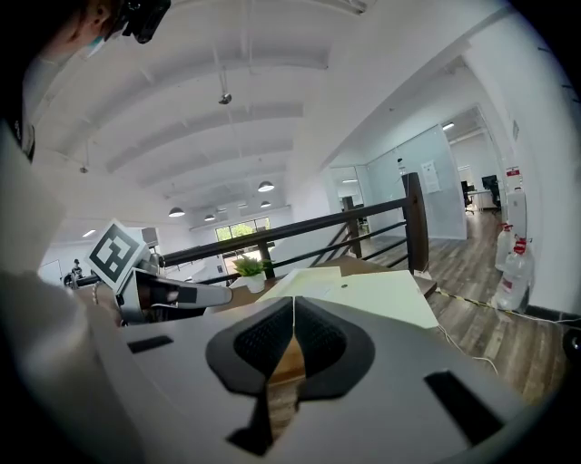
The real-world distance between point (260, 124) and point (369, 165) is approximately 332 cm.
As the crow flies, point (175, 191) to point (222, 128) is 343 cm.
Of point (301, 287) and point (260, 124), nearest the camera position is point (301, 287).
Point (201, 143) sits 288 cm from the camera.
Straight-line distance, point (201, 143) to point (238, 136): 100 cm.
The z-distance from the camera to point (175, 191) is 429 cm.
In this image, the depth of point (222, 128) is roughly 267 cm.
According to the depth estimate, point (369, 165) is 365 cm from the camera.
